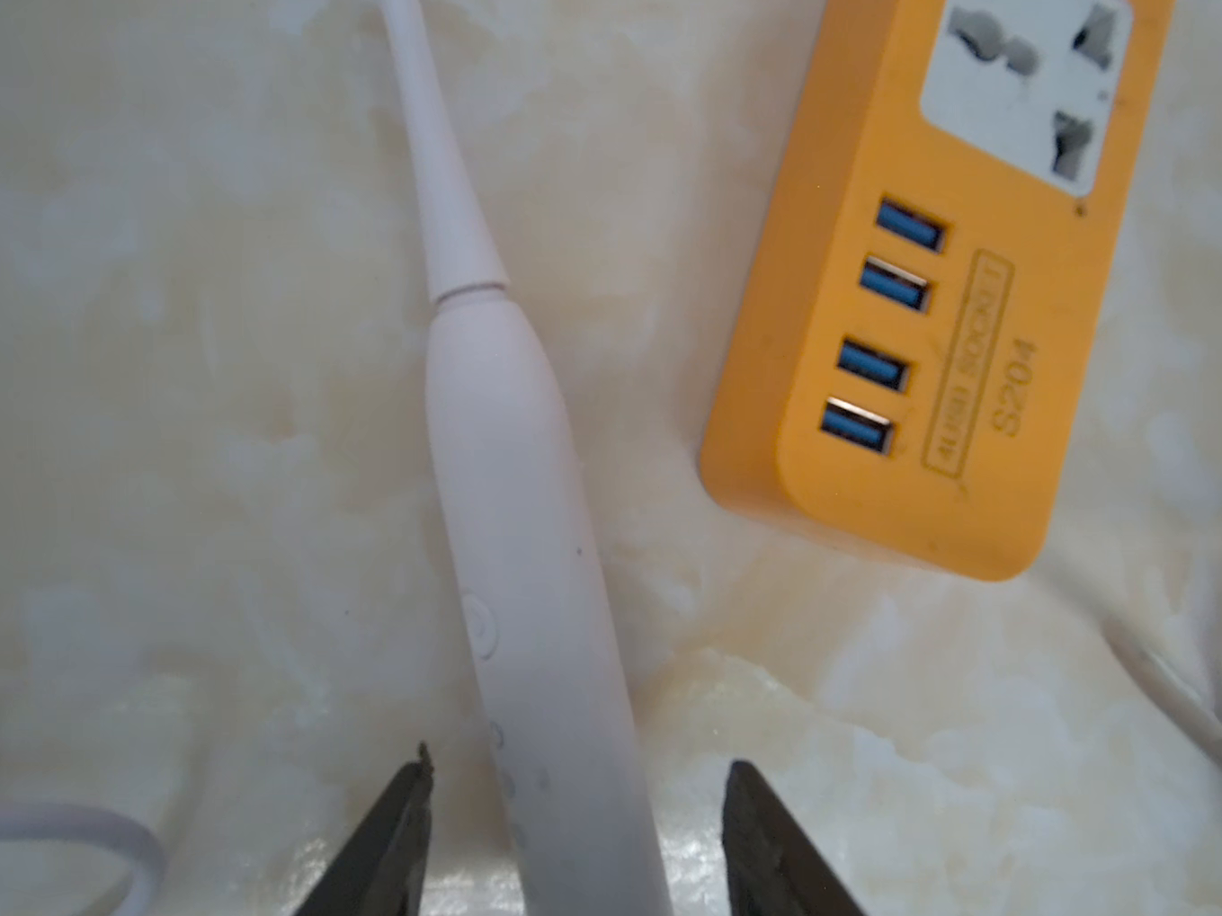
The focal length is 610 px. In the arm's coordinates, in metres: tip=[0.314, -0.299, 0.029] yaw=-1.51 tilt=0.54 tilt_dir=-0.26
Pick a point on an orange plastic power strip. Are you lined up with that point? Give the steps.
Orange plastic power strip: at (940, 306)
Going straight down, the gripper lands at: (581, 799)
Gap right in the image ≈ 0.051 m
Gap up in the image ≈ 0.071 m
Image right, in the arm's axes = (cos(yaw), sin(yaw)) = (cos(-1.51), sin(-1.51)) = (0.061, -0.998)
Image up, in the arm's axes = (-sin(yaw), cos(yaw)) = (0.998, 0.061)
Move = gap right × image right + gap up × image up = 0.051 × (0.061, -0.998) + 0.071 × (0.998, 0.061) = (0.074, -0.047) m
New position = tip + move = (0.314, -0.299) + (0.074, -0.047) = (0.388, -0.346) m
Distance to move = √(0.074² + (-0.047)²) = 0.088 m
Lined up (within 0.02 m)? 0.088 ≥ 0.02, so no
